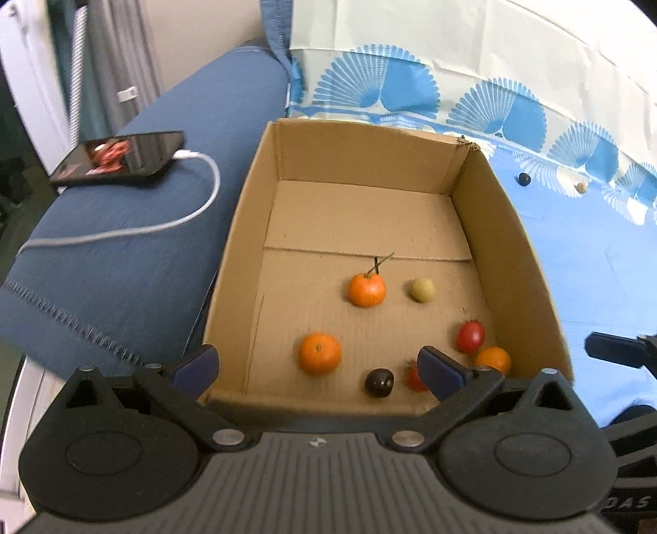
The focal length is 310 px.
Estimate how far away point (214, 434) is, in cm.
6.0
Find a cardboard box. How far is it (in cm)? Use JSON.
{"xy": [334, 197], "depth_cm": 41.9}
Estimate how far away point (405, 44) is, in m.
0.479
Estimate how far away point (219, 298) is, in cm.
21.1
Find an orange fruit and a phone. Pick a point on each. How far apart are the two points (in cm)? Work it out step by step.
Orange fruit: pixel (320, 351), depth ~ 26.1 cm
Phone: pixel (138, 158), depth ~ 24.0 cm
Gap in the image plane ~ 24.9 cm
Depth gap = 26.1 - 24.0 = 2.1 cm
Distance = sqrt(gap in the image plane**2 + depth gap**2) = sqrt(24.9**2 + 2.1**2) = 25.0 cm
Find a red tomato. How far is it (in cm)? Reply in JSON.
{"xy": [471, 336], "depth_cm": 27.9}
